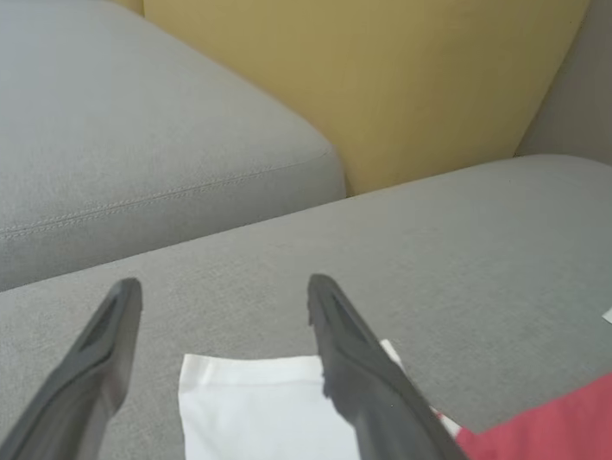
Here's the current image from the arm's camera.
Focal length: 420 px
### How much distance separates the camera from the spot at pixel column 397, row 428?
A: 0.070 metres
B: 0.286 metres
C: 0.142 metres
D: 0.035 metres
A

### Find the distance between the spot at pixel column 441, row 249 and the camera.
A: 0.395 metres
B: 0.818 metres
C: 1.696 metres
A

### Say whether the spot at pixel column 258, row 209 is located less than 0.2 metres from the camera that shot this.
A: No
B: Yes
A

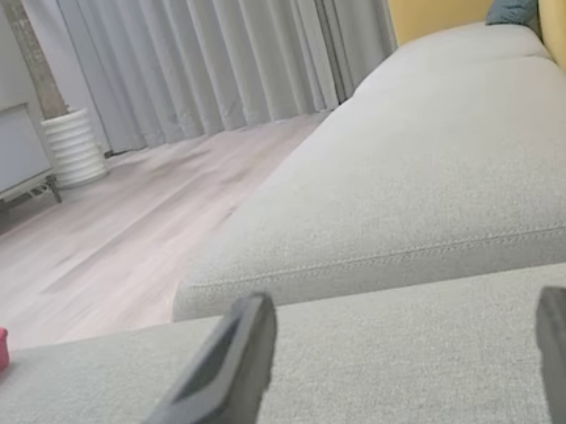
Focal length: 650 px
### How much distance separates the camera from the spot at pixel column 485, row 38?
A: 9.984 metres
B: 4.603 metres
C: 0.979 metres
D: 2.122 metres
D

### Find the distance between the spot at pixel column 535, row 43 and the camera.
A: 1.816 metres
B: 2.783 metres
C: 1.185 metres
A

### Say whether the spot at pixel column 470, row 78 is located less than 2.1 metres from the camera that shot this.
A: Yes
B: No
A

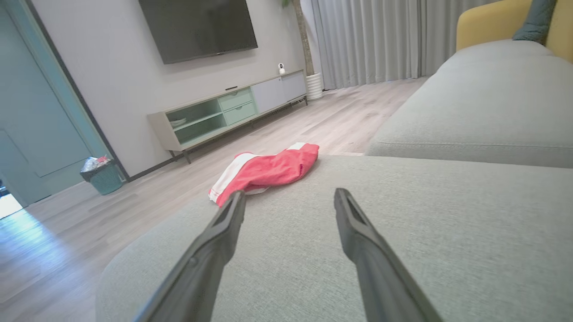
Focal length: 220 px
### How much distance separates the camera from the spot at pixel column 222, row 19?
A: 2.394 metres
B: 5.157 metres
C: 11.107 metres
D: 23.923 metres
A

### Find the distance between the spot at pixel column 103, row 259 and the camera.
A: 1.017 metres
B: 0.502 metres
A

### Say whether the spot at pixel column 314, row 52 is located less than 6 metres from the camera that shot this.
A: Yes
B: No
A

